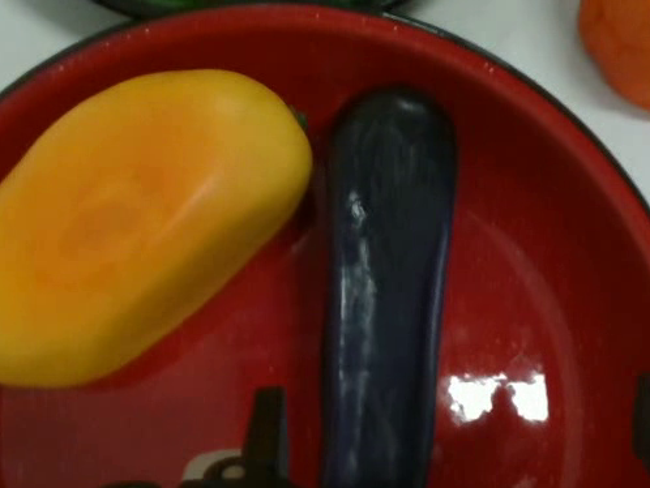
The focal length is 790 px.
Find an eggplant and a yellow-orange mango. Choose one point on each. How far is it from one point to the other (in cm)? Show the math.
Eggplant: at (388, 261), depth ≈ 21.9 cm
Yellow-orange mango: at (108, 235), depth ≈ 19.8 cm
Gap in the image plane ≈ 7.2 cm
Depth gap = 21.9 - 19.8 = 2.1 cm
Straight-line distance = sqrt(gap in the image plane^2 + depth gap^2) = sqrt(7.2^2 + 2.1^2) = 7.5 cm
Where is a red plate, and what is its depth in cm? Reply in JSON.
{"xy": [564, 261], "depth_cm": 23.7}
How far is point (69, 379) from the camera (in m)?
0.214
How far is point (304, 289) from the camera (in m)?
0.246
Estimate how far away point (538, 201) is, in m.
0.236
